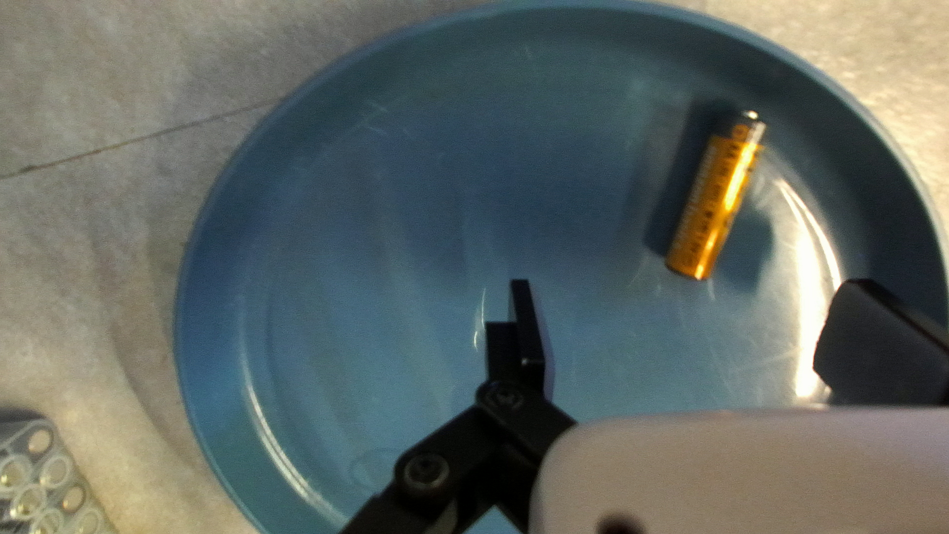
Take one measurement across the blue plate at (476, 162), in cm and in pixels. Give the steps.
True size ≈ 21.3 cm
Edge pixels: (176, 331), (887, 139)
Size in pixels = √((887 - 176)² + (331 - 139)²) = 736 px
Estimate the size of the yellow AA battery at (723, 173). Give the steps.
True size ≈ 5.0 cm
Edge pixels: (686, 275), (747, 111)
Size in pixels = √((747 - 686)² + (275 - 111)²) = 175 px
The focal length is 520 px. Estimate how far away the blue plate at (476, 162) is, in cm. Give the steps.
Distance = focal length × true size / size in pixels = 520 × 21.3 / 736 = 15.0 cm
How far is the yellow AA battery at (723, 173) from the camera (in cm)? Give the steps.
Distance = focal length × true size / size in pixels = 520 × 5.0 / 175 = 14.9 cm
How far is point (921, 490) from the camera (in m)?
0.07
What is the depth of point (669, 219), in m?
0.17
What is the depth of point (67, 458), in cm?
22.8
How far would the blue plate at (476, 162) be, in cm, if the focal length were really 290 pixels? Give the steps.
Distance = focal length × true size / size in pixels = 290 × 21.3 / 736 = 8.4 cm
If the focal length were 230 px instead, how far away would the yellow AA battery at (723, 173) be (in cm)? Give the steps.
Distance = focal length × true size / size in pixels = 230 × 5.0 / 175 = 6.6 cm
